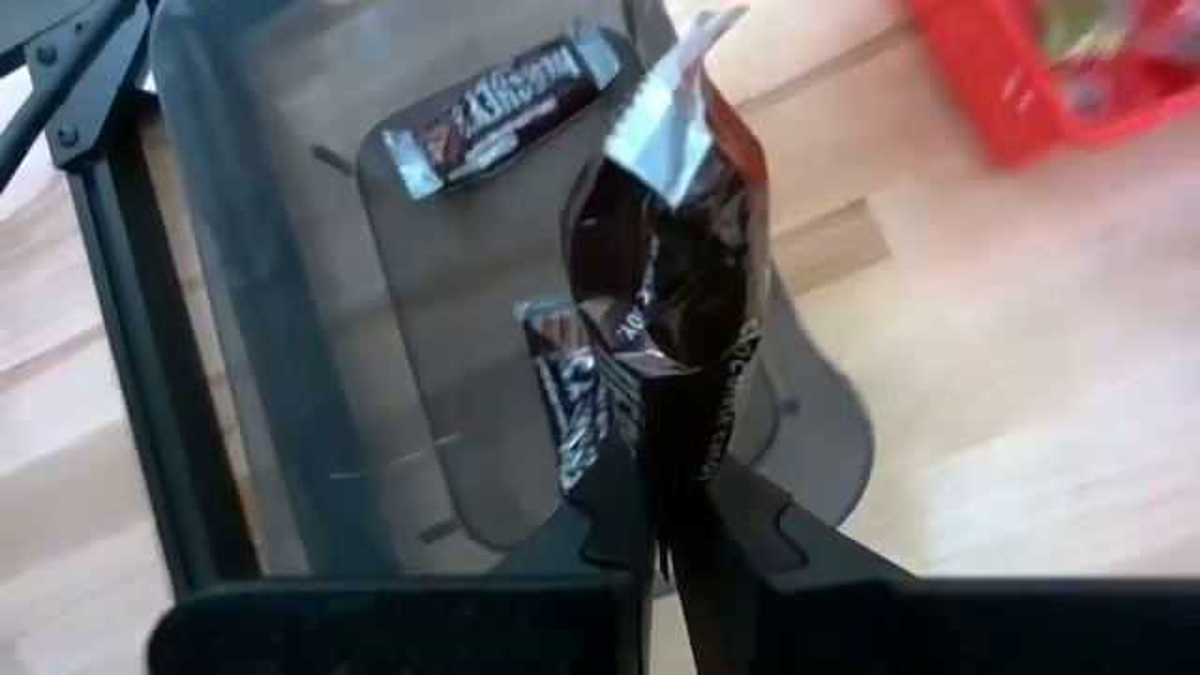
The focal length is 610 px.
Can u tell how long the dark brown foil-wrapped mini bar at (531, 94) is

89 millimeters.

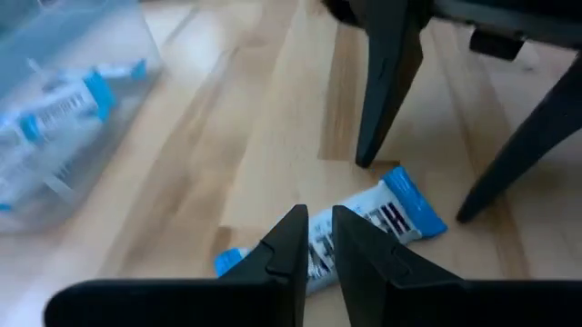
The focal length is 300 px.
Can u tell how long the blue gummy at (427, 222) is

32 millimeters.

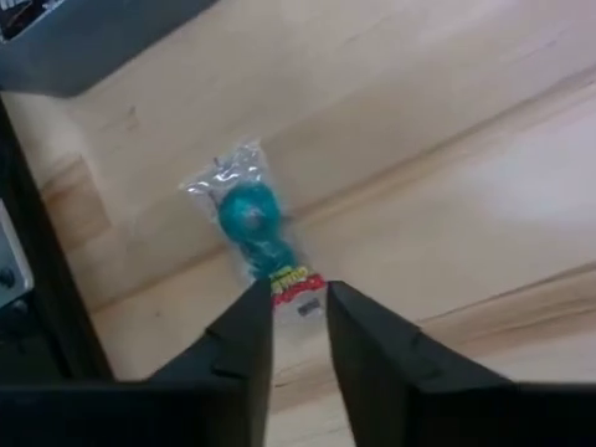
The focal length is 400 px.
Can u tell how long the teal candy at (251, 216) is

37 millimeters.

